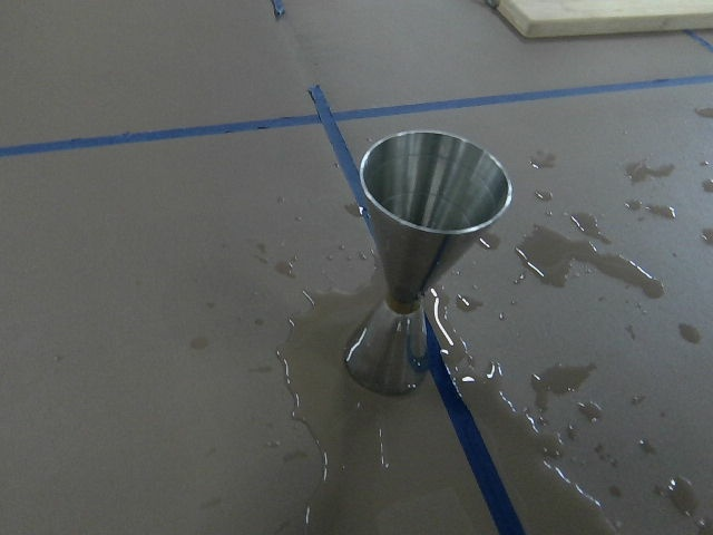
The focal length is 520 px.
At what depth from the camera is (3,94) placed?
1.160ft

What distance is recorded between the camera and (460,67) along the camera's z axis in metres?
0.430

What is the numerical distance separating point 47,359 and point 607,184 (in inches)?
13.68

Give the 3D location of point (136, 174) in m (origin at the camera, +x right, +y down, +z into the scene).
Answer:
(-0.135, -0.059, 0.316)

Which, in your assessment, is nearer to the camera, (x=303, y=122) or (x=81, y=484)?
(x=81, y=484)

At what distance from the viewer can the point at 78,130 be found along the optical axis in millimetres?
337

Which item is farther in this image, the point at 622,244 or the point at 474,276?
the point at 622,244

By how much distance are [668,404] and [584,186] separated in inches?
6.12

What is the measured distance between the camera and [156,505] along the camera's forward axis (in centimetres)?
20.2

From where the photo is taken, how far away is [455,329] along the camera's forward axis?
0.266 meters

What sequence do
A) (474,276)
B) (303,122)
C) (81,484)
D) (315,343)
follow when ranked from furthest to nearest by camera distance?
(303,122)
(474,276)
(315,343)
(81,484)

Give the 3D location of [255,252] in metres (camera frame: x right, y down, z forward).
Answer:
(-0.056, -0.010, 0.287)

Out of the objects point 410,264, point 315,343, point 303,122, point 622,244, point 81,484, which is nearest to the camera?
point 410,264

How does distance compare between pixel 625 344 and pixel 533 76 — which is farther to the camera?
pixel 533 76

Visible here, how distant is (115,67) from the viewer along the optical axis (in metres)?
0.386

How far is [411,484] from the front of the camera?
21.6 centimetres

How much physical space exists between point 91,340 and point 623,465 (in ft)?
0.819

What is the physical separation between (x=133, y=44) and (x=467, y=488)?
39.9 cm

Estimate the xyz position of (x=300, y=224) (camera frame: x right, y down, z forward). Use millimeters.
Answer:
(-33, -27, 302)

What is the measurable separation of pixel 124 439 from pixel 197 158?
0.182 metres

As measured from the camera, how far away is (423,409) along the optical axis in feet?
0.779

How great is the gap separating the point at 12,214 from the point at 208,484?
0.633 feet

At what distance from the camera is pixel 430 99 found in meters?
0.397
